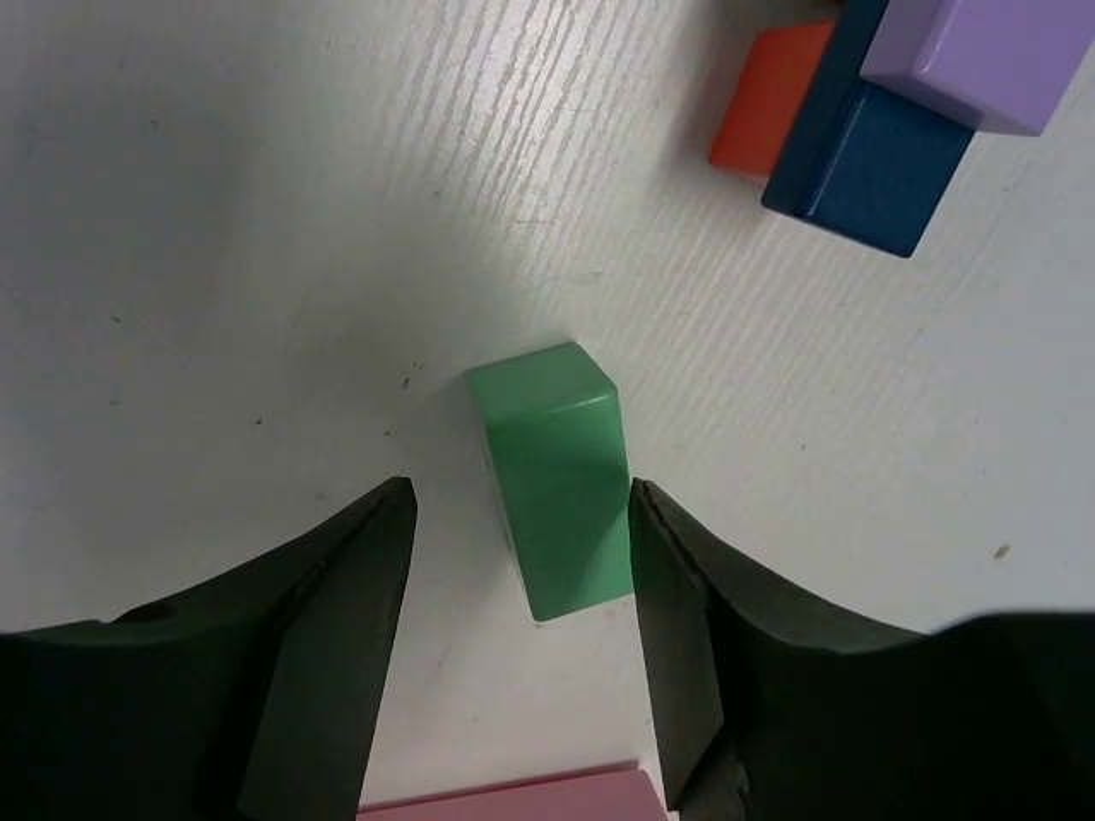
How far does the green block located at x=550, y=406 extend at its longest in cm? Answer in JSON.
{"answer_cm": 6.3}
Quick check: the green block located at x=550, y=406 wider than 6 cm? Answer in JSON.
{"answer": false}
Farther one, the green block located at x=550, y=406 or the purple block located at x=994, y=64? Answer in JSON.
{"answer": "green block"}
